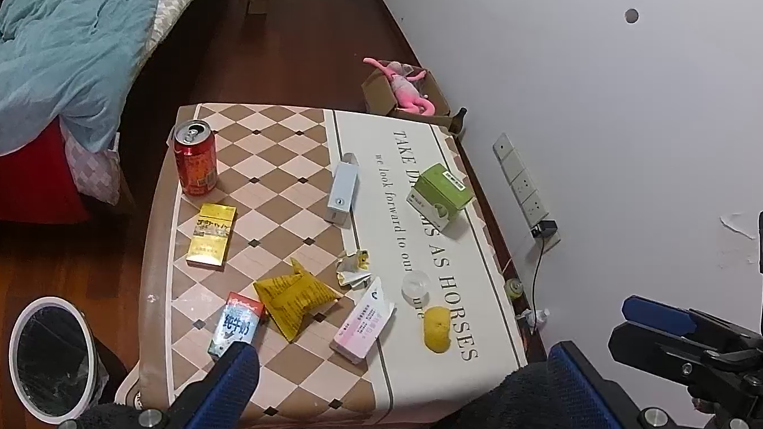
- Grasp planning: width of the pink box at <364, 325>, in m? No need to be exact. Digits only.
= 0.05
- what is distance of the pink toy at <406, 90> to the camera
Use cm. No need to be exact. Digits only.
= 126
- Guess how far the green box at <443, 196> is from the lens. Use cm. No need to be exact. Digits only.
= 55
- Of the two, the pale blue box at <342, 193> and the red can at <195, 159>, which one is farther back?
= pale blue box
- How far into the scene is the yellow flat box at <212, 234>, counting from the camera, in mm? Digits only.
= 436
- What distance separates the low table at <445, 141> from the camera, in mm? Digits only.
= 746
